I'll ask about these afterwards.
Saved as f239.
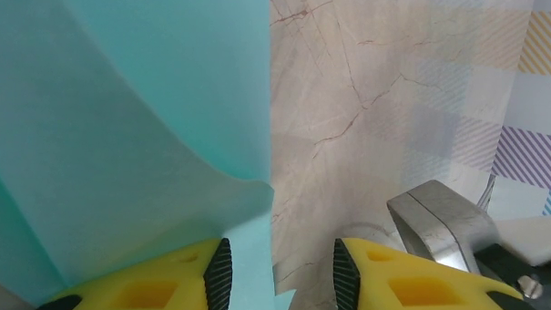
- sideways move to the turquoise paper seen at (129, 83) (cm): 2.8 left
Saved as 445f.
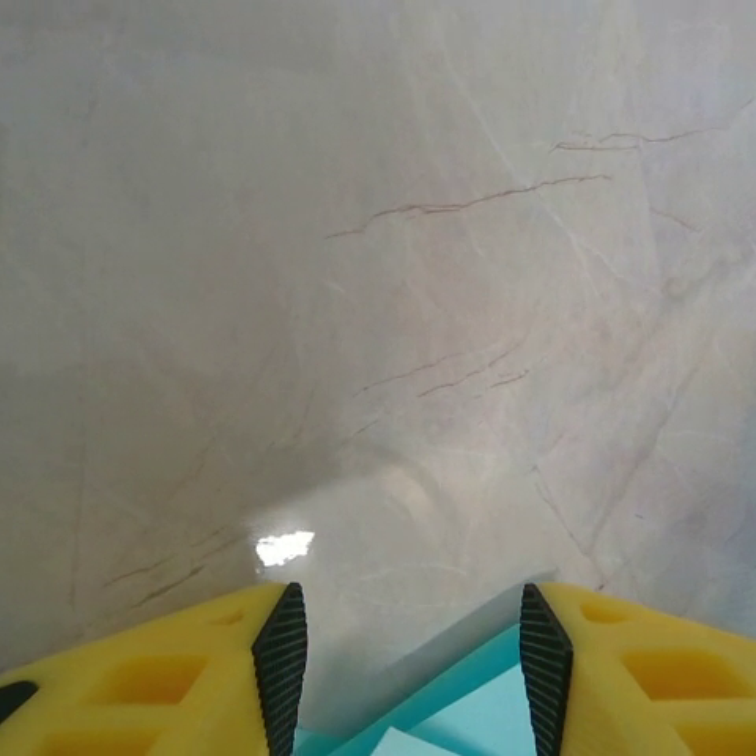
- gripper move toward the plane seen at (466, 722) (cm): 1.2 right, then 5.1 down, then 1.8 forward
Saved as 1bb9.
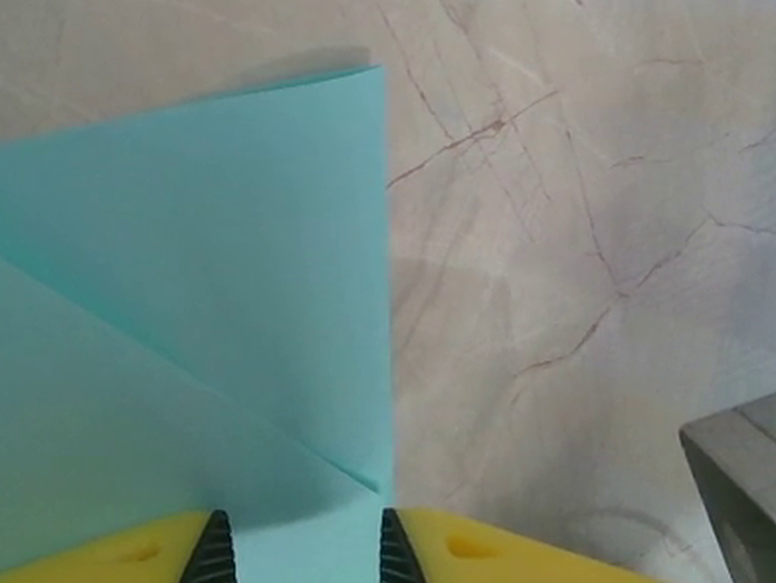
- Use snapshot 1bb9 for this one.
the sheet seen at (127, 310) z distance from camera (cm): 7.7
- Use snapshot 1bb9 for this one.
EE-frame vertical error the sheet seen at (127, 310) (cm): 3.3 up
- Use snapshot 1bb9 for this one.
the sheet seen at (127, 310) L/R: left
